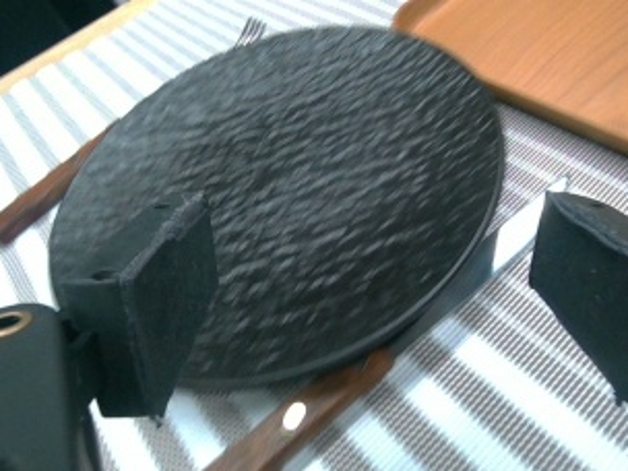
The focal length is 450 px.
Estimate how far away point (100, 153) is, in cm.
23.6
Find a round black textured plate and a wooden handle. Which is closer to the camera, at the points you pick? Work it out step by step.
Round black textured plate: at (327, 129), depth ≈ 22.4 cm
Wooden handle: at (253, 459), depth ≈ 14.1 cm
Compare the depths: 14.1 < 22.4
Closer: wooden handle
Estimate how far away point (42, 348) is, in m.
0.064
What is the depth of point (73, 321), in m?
0.070
